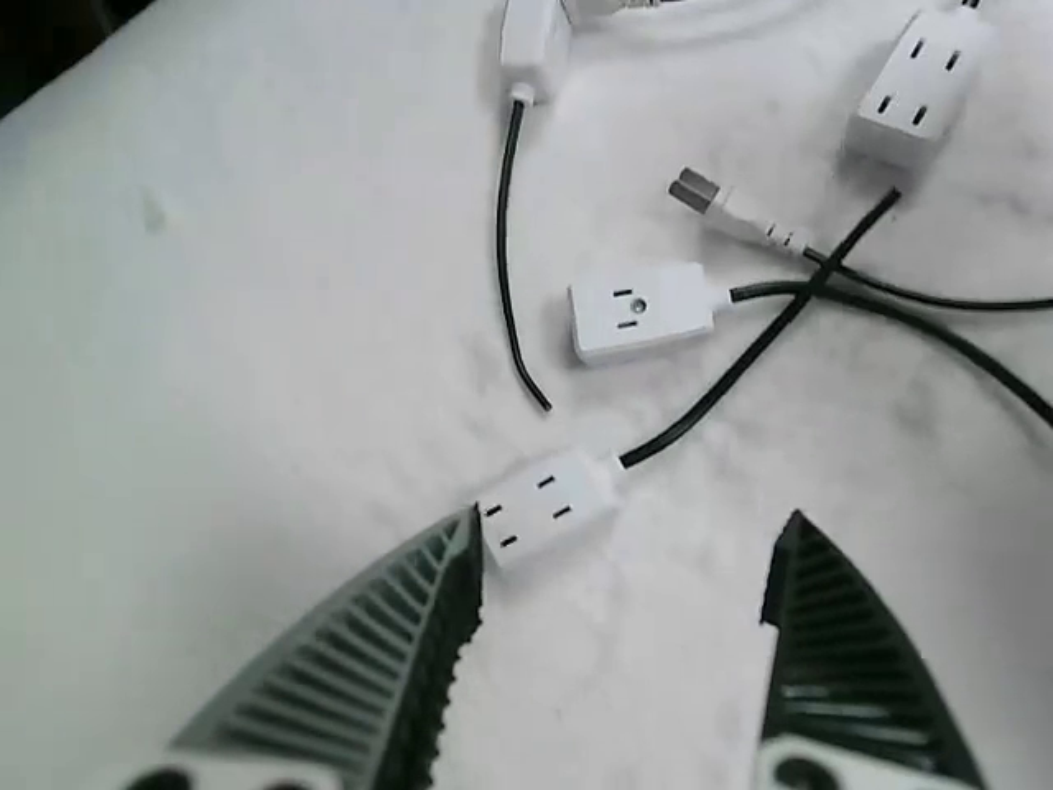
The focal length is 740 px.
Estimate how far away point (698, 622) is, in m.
0.26
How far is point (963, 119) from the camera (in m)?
0.26
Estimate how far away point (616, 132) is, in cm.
29.9
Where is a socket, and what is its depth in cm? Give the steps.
Location: (550, 509)
Edge pixels: (531, 465), (569, 536)
Size in pixels = √((569 − 531)² + (536 − 465)²) = 81 px
True size ≈ 3.0 cm
Depth = focal length × true size ÷ size in pixels = 740 × 3.0 ÷ 81 = 27.4 cm
